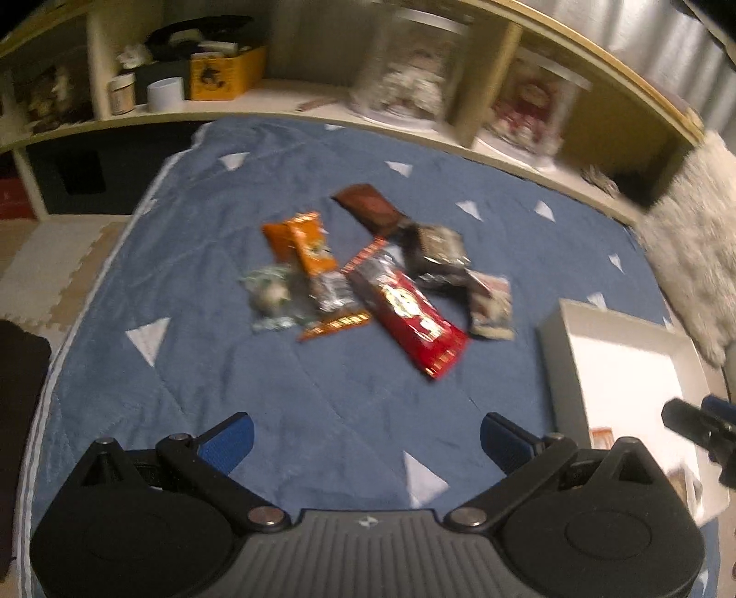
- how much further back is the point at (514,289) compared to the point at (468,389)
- 75 millimetres behind.
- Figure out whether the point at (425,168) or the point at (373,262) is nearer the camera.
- The point at (373,262) is nearer the lens.
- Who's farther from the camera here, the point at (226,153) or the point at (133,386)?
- The point at (226,153) is deeper.
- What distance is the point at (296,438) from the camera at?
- About 236 millimetres from the camera.
